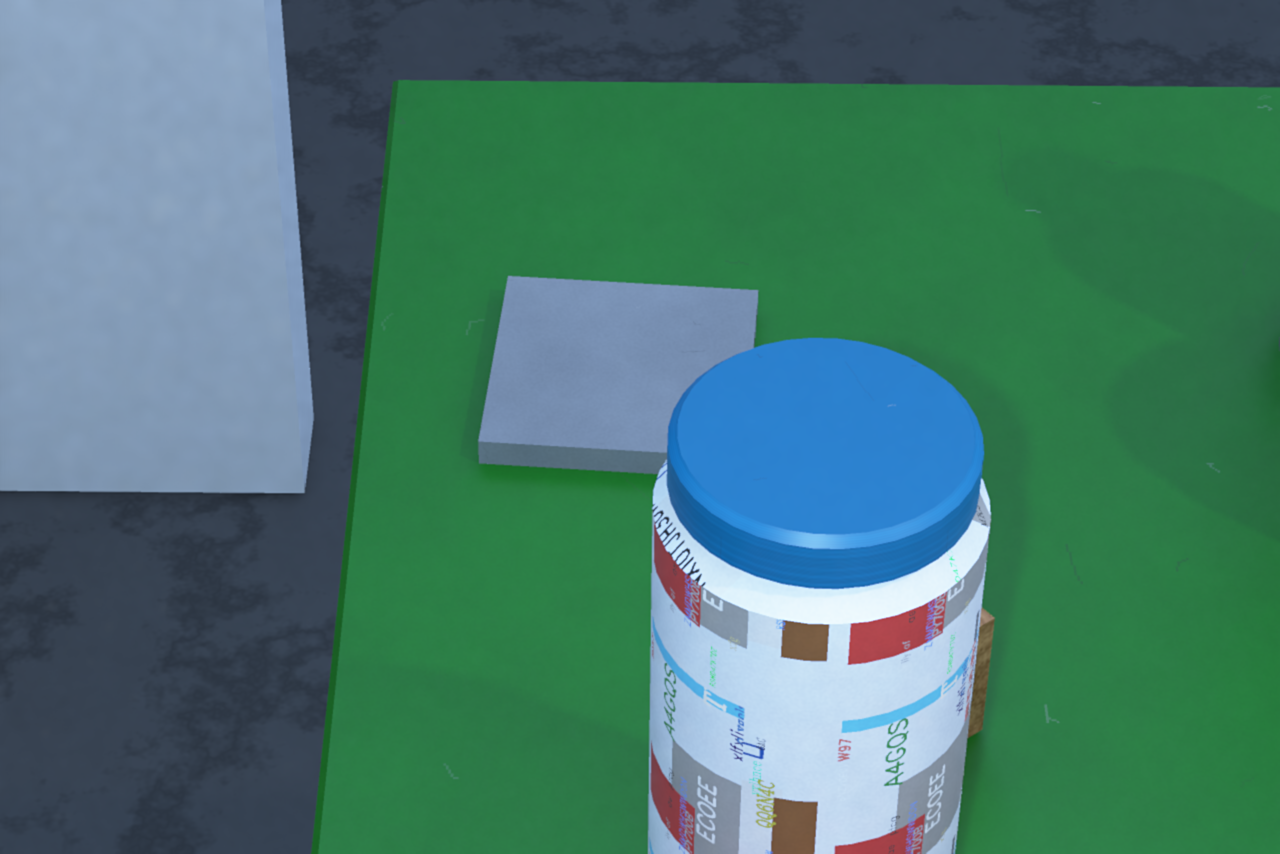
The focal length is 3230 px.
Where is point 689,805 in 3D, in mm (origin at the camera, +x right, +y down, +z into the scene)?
(11, 82, 699)

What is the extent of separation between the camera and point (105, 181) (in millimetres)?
1946

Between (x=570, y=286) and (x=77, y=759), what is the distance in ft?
3.575

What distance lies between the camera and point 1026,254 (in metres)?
0.950

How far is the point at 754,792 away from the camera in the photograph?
68.2 cm

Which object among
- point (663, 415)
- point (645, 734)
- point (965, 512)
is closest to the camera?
point (965, 512)

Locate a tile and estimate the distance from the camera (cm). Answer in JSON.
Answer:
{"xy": [602, 369], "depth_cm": 89.7}

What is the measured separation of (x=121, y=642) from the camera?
6.607ft

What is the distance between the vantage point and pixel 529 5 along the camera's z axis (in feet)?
8.362

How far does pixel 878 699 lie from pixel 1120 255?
1.051 ft

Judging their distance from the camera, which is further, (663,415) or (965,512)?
(663,415)

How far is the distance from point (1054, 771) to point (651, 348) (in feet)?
0.596

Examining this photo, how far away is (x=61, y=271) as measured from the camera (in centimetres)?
199.1

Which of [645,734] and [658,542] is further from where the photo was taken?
[645,734]

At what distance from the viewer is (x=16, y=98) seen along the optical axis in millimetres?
1906

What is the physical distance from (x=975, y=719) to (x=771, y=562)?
17.5 cm

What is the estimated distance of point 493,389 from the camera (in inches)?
35.06

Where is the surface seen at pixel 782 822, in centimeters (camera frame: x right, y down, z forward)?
(3.0, 8.4, 68.6)
